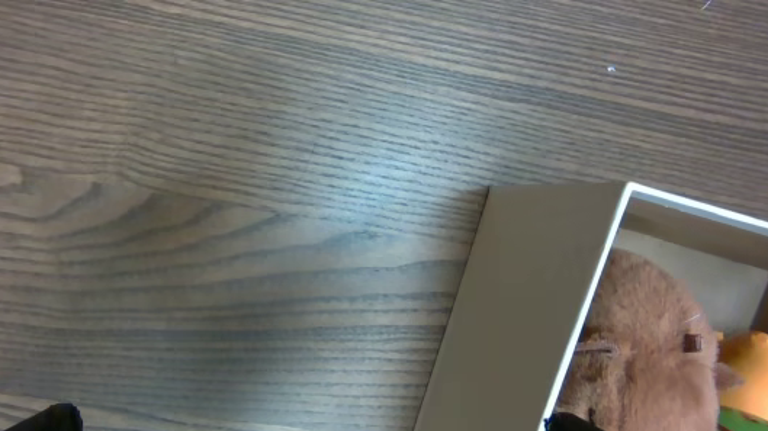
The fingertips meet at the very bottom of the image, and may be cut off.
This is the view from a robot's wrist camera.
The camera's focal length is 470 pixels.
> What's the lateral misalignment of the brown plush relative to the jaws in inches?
Right by 4.7 inches
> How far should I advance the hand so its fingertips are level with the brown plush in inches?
About 2.5 inches
